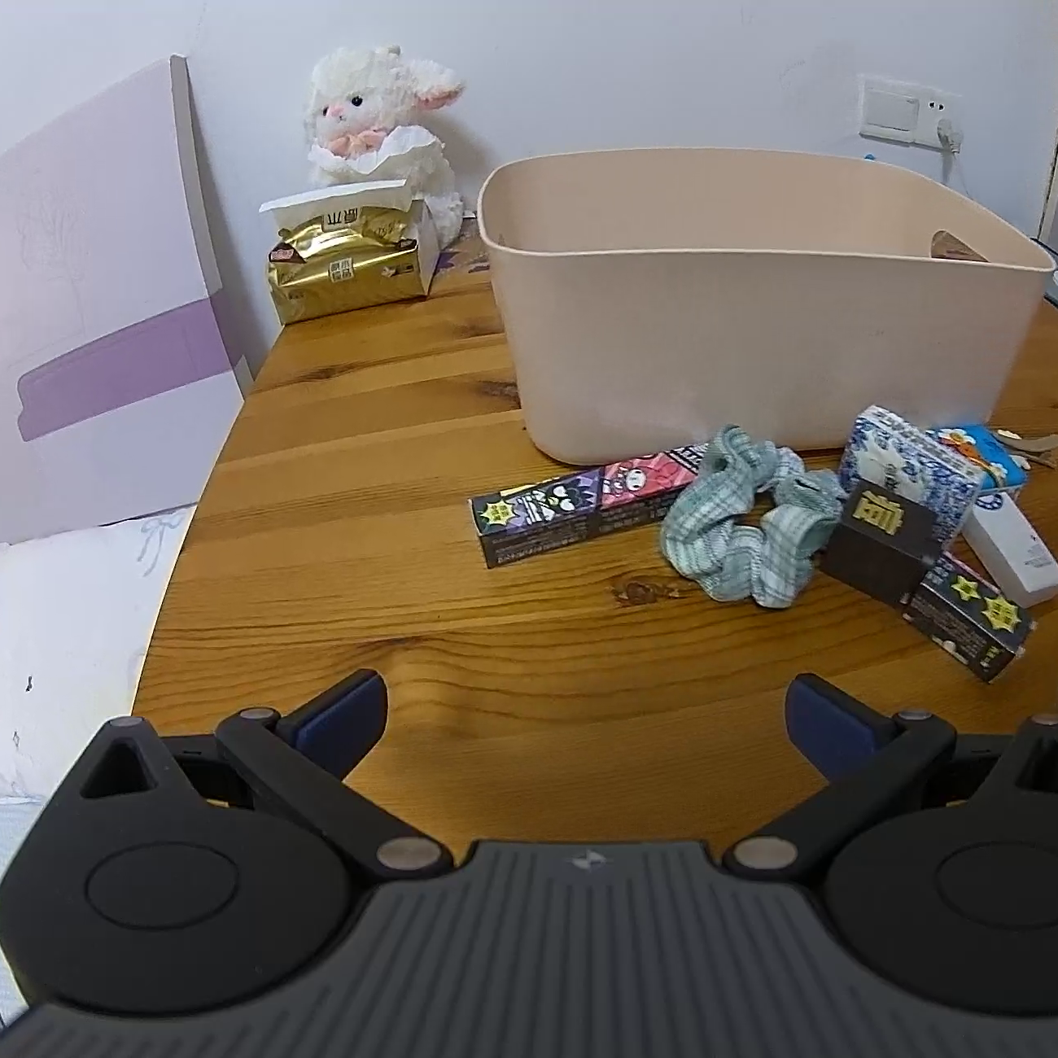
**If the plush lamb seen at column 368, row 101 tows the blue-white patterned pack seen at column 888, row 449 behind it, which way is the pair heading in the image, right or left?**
Left.

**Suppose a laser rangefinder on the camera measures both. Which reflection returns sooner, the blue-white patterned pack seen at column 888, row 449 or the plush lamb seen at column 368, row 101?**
The blue-white patterned pack.

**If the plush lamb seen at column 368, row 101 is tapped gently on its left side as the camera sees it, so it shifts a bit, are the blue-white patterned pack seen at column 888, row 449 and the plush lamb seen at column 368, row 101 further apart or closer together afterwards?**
Closer together.

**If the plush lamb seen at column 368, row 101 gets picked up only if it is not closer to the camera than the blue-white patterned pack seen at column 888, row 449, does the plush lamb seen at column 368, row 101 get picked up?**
Yes.

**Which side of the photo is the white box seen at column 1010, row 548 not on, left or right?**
Left.

